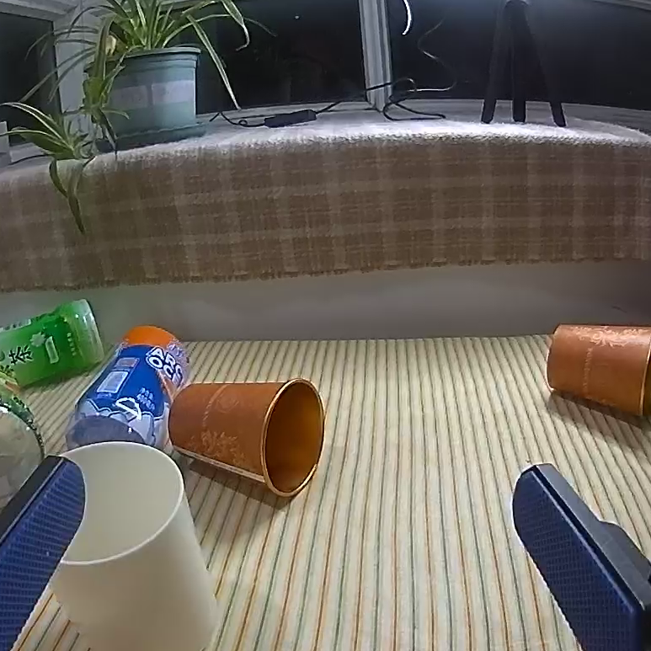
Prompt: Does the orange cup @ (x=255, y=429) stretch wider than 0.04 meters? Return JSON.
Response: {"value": true}

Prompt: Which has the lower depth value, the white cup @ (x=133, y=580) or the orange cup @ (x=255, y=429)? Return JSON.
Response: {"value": "white cup"}

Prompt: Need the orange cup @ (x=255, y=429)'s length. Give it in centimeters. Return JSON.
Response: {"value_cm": 10.0}

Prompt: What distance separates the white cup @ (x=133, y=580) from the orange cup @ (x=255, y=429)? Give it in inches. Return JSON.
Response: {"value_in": 5.2}

